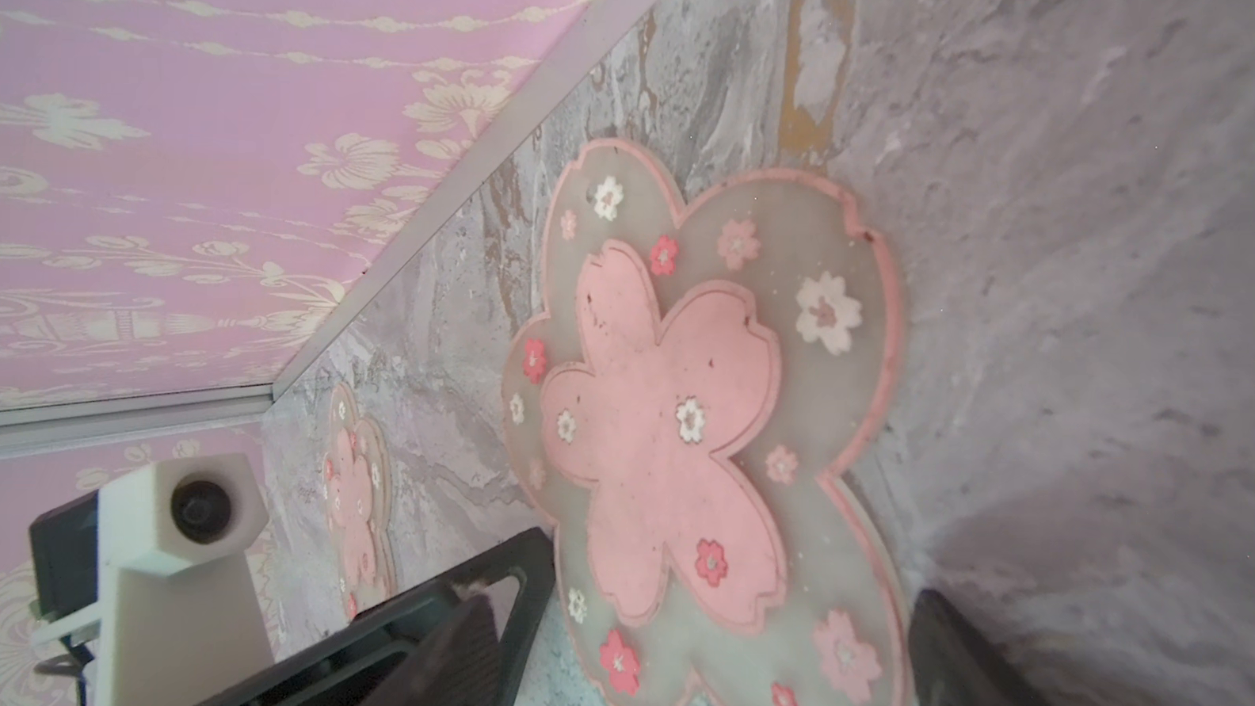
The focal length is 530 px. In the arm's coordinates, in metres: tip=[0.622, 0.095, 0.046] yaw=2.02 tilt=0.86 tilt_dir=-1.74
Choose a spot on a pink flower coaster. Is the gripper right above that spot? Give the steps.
Pink flower coaster: pixel (703, 368)
Where the gripper would land: (789, 571)
Error right in the picture: about -0.024 m
Error up in the picture: about 0.039 m
Picture right, in the arm's axes = (cos(yaw), sin(yaw)) = (cos(2.02), sin(2.02)) = (-0.434, 0.901)
Picture up, in the arm's axes = (-sin(yaw), cos(yaw)) = (-0.901, -0.434)
Move = error right * picture right + error up * picture up = -0.024 * (-0.434, 0.901) + 0.039 * (-0.901, -0.434) = (-0.025, -0.039) m
New position = tip + move = (0.622, 0.095) + (-0.025, -0.039) = (0.597, 0.056) m
Distance to move = sqrt((-0.025)^2 + (-0.039)^2) = 0.046 m
Lined up (within 0.02 m)? 0.046 >= 0.02, so no
